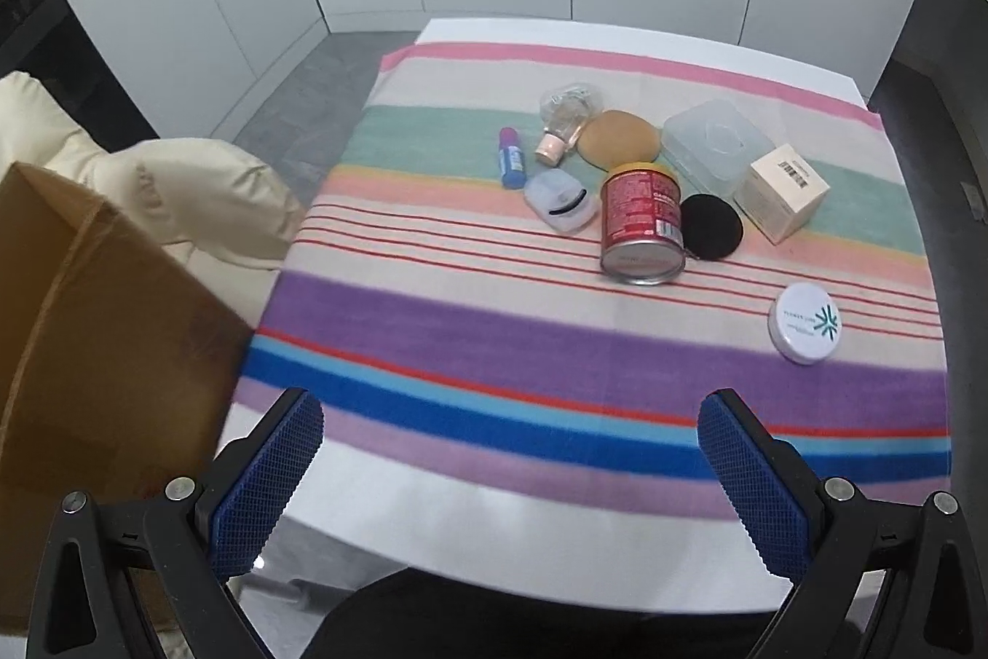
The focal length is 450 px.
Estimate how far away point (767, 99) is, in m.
0.376
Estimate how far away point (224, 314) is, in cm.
27.1
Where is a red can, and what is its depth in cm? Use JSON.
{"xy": [640, 194], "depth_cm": 26.1}
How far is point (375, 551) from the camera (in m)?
0.219
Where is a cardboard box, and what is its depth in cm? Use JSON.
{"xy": [781, 191], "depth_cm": 26.7}
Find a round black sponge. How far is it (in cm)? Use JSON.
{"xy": [713, 227], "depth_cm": 29.9}
